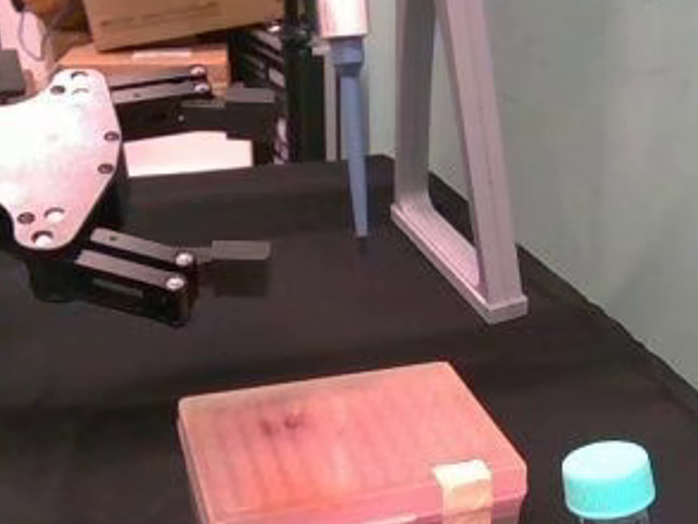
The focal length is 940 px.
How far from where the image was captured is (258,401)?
0.365 m

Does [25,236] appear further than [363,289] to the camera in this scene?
No

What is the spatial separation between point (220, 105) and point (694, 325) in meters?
0.653

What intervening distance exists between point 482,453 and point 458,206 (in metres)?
0.374

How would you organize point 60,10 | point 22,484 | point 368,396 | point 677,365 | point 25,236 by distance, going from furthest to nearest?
point 60,10 → point 677,365 → point 22,484 → point 368,396 → point 25,236

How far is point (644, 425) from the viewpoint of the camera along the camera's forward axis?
44.5 cm

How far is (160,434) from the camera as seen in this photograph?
43.5 cm

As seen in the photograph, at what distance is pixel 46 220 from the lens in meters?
0.295

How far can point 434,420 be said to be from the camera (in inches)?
14.09

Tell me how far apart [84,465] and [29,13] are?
6.425ft

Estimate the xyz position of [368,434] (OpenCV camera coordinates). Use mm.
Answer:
(7, 65, 348)

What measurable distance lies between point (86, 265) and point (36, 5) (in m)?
1.996

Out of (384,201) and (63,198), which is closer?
(63,198)

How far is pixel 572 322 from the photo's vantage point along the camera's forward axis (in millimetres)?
539

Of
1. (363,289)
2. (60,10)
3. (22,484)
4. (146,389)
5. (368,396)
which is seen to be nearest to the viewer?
(368,396)

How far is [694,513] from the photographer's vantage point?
38.4 cm

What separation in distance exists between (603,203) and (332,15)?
0.600 meters

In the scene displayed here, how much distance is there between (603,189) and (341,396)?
693mm

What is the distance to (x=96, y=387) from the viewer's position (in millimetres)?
473

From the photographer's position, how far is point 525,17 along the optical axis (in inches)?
43.27

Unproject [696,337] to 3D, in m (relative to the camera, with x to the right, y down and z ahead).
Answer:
(0.332, 0.071, 0.872)

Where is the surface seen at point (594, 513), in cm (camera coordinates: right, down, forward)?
(5.8, 5.9, 21.4)

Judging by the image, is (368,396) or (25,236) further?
(368,396)
